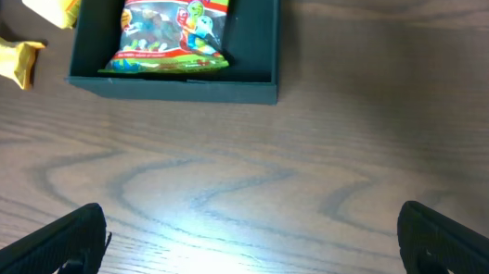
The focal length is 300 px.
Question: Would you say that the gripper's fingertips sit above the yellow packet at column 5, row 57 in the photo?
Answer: No.

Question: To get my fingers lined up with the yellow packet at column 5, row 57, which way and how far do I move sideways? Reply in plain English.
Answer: To line the gripper up with the yellow packet at column 5, row 57, it needs to move 28.3 centimetres left.

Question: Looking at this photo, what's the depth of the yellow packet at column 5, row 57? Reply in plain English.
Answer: The yellow packet at column 5, row 57 lies at roughly 34.6 centimetres from the camera.

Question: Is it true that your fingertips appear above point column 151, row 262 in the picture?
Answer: Yes.

